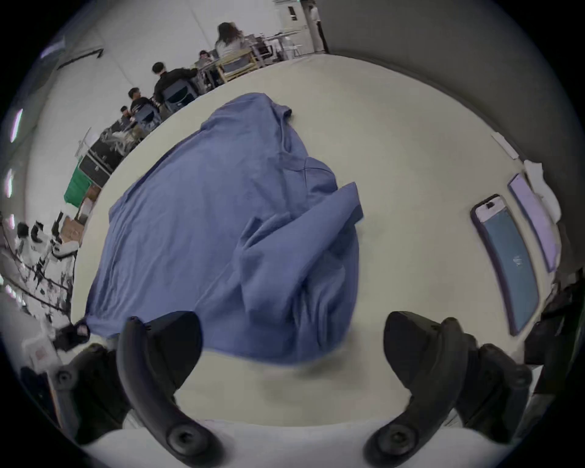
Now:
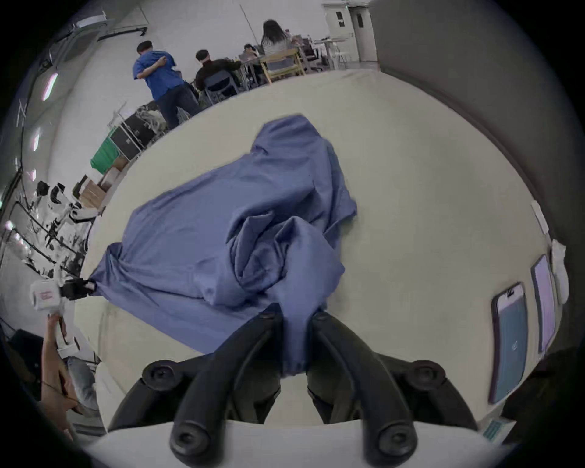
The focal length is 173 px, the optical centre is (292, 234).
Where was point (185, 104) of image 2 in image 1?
[147, 121]
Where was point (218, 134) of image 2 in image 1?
[179, 134]
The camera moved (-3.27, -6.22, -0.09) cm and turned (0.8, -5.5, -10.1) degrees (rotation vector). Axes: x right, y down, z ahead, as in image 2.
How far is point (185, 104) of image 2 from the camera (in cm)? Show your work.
Match in image 1: (147, 121)
Lens distortion: too large to triangulate
Depth by eye ≈ 217.7 cm
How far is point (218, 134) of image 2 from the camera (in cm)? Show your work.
Match in image 1: (179, 134)
Lens distortion: too large to triangulate
Depth by eye ≈ 52.5 cm
